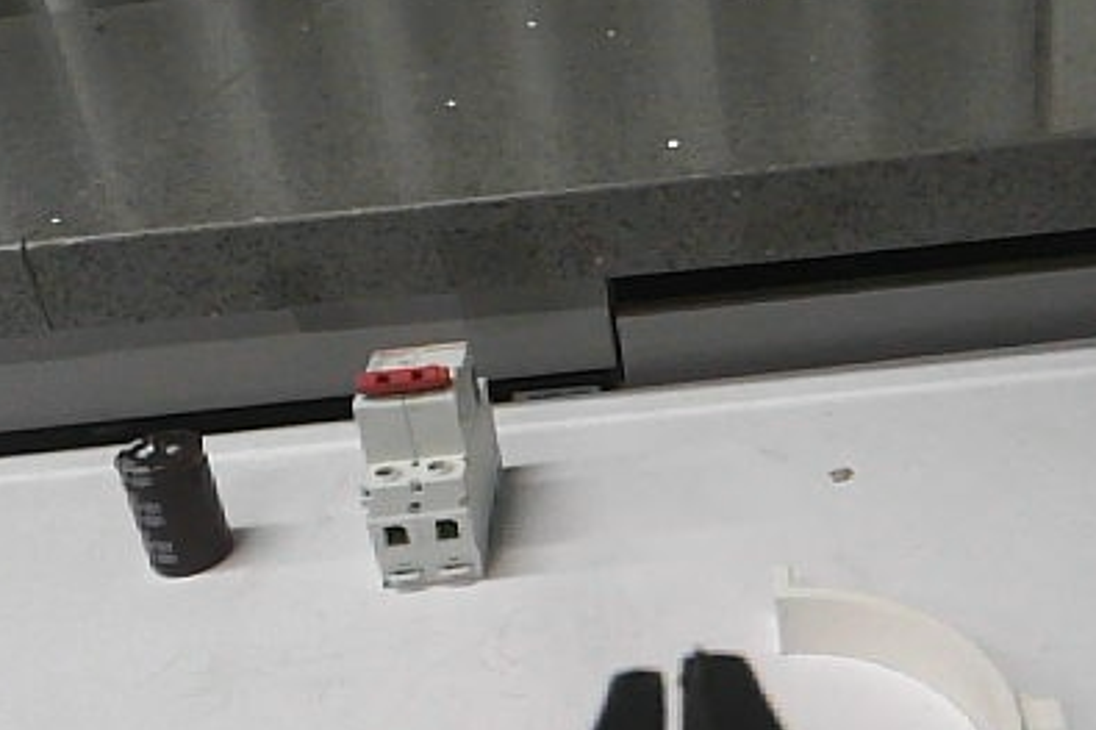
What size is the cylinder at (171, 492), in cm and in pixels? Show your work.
Physical span ≈ 5.2 cm
Edges: (152, 433), (198, 570)
Span in the image = √((198 − 152)² + (570 − 433)²) = 145 px
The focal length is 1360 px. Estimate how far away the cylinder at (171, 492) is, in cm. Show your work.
Depth = focal length × physical span / span in the image = 1360 × 5.2 / 145 = 48.8 cm
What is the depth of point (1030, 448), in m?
0.52
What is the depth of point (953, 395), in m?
0.56
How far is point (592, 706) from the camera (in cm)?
41.1
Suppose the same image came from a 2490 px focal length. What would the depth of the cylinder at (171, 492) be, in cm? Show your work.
Depth = focal length × physical span / span in the image = 2490 × 5.2 / 145 = 89.3 cm
